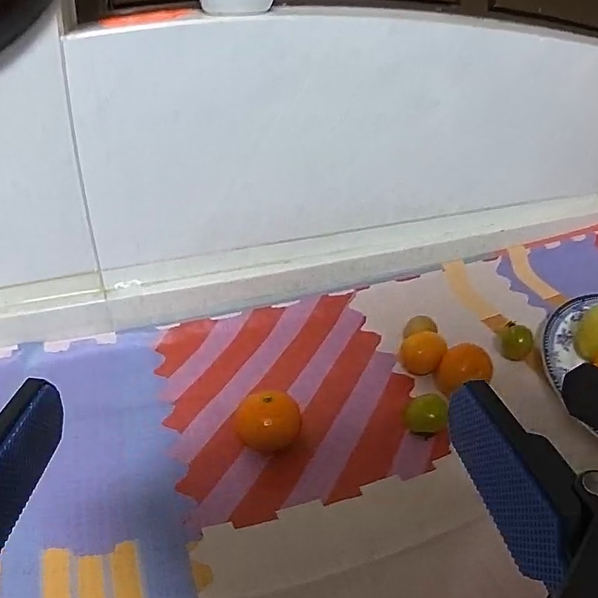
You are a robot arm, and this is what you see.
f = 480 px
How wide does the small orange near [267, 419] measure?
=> Close to 4.1cm.
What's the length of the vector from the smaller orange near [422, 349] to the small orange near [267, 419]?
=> Straight line: 13.0cm.
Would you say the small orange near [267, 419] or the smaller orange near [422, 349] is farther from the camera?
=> The smaller orange is the more distant one.
